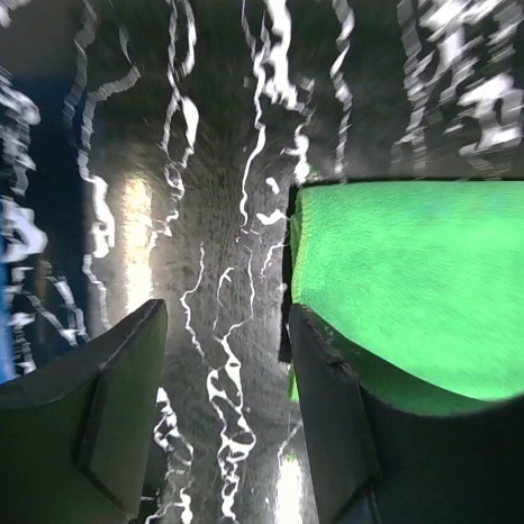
fingertips to the green towel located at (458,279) (cm):
19.1
